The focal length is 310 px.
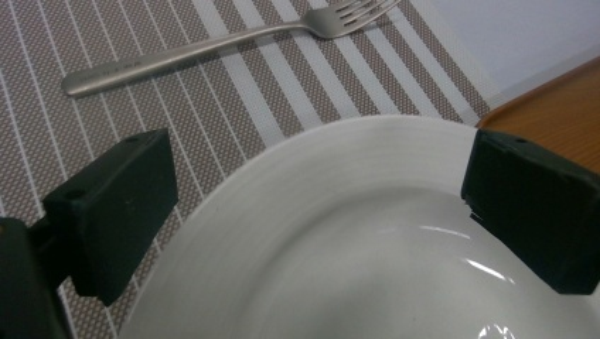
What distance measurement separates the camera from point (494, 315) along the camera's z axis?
5.32 inches

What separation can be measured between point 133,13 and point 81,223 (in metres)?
0.16

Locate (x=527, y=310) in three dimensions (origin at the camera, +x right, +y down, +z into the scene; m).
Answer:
(0.100, 0.062, 0.135)

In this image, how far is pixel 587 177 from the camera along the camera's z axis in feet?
0.20

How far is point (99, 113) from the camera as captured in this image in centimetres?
14.7

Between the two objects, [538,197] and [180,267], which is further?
[180,267]

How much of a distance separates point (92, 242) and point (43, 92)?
13.1 centimetres

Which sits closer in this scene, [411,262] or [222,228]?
[222,228]

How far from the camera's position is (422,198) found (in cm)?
13.3

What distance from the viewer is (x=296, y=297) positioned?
0.12m

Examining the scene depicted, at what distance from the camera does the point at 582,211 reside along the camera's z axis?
61mm

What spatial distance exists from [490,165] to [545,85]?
0.15 meters

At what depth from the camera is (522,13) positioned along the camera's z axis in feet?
0.73

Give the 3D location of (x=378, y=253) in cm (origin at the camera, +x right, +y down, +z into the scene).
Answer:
(3.4, 3.7, 13.5)

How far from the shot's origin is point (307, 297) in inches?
4.87

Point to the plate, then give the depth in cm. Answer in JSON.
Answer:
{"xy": [340, 247], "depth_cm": 13.0}

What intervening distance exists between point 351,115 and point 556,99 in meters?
0.14

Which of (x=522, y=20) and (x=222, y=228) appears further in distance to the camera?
(x=522, y=20)
